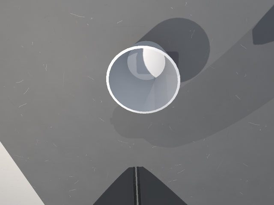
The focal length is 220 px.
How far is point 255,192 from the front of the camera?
17.88 inches

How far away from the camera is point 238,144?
1.298 feet

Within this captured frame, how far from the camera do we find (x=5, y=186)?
1.52 m

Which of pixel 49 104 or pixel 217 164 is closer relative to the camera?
pixel 49 104

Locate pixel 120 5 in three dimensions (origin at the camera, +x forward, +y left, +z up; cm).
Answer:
(29.8, 2.2, 13.4)

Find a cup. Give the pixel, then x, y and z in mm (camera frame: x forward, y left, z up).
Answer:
(143,78), at (344, -11, 38)

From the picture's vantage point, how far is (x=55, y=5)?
12.04 inches

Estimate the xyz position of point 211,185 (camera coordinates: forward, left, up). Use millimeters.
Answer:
(456, -157, -175)

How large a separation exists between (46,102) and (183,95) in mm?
242

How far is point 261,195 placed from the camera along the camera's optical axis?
45.7 centimetres

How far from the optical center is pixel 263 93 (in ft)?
1.12

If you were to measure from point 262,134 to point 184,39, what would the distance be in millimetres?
223

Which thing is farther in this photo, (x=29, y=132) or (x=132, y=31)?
(x=29, y=132)

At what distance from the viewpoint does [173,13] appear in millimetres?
297

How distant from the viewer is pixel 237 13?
28.9 cm

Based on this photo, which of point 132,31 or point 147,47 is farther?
point 132,31

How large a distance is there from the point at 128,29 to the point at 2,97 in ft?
0.87

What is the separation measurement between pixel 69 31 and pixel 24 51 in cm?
8.5
